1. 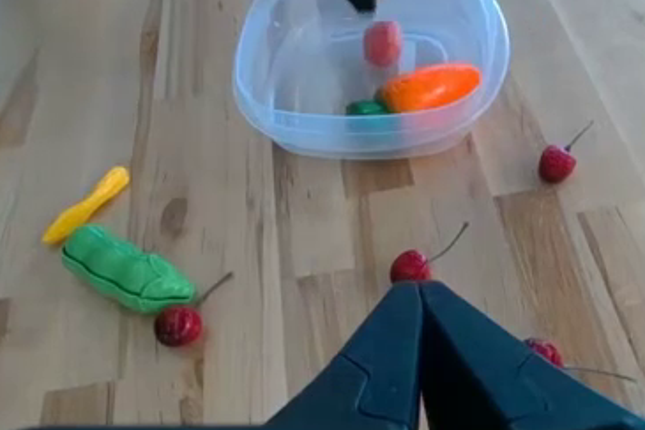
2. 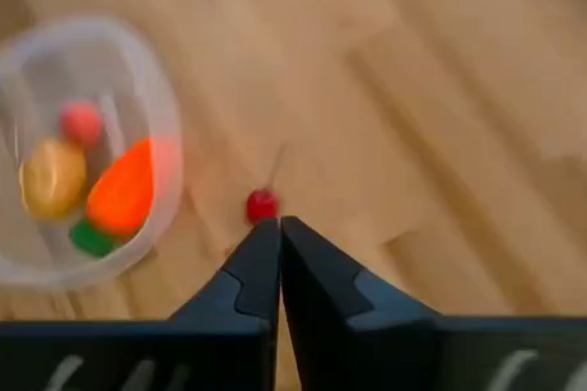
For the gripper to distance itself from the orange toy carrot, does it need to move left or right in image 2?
right

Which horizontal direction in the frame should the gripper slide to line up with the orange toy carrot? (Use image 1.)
right

